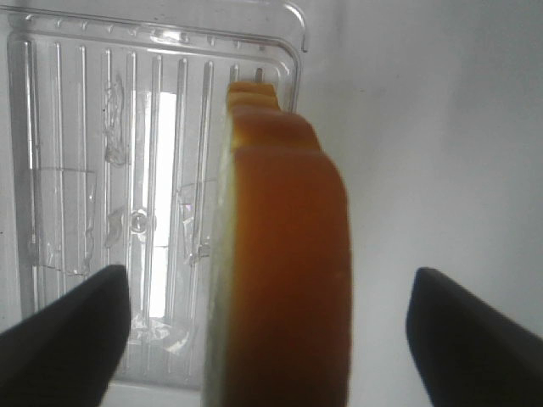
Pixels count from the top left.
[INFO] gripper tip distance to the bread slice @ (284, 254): 0.060 m
